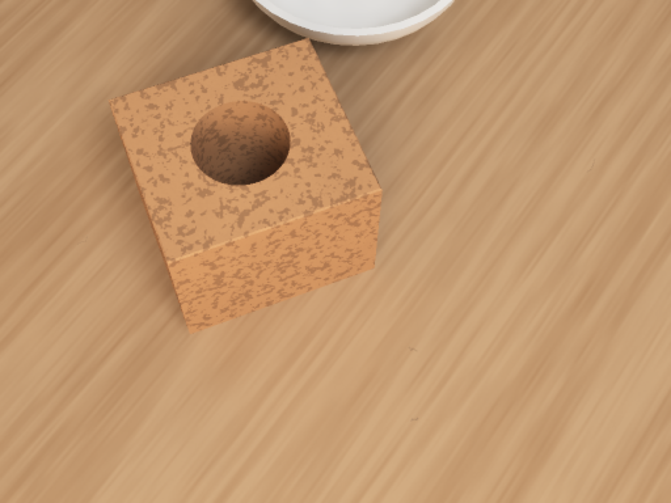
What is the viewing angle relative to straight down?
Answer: about 27°
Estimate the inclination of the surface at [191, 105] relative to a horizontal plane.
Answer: about 0°
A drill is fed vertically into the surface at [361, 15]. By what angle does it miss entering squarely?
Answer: about 0°
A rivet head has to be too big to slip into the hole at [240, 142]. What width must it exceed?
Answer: about 2.9 centimetres
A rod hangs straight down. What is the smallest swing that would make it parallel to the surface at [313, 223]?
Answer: about 0°
